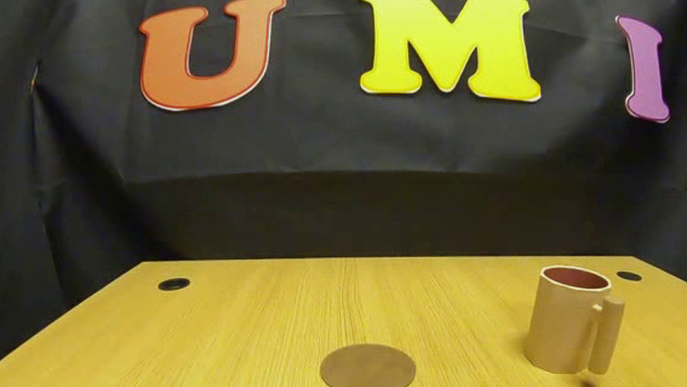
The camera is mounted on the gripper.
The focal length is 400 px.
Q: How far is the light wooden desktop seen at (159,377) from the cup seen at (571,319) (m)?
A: Looks like 0.377 m.
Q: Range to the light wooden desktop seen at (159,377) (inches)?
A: Estimated at 11.3 in.
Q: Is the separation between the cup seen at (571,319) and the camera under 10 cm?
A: Nope.
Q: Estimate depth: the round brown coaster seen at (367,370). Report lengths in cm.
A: About 30.8 cm from the camera.
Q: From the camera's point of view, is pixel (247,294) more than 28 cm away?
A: Yep.
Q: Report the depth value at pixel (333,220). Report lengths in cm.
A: Close to 67.6 cm.
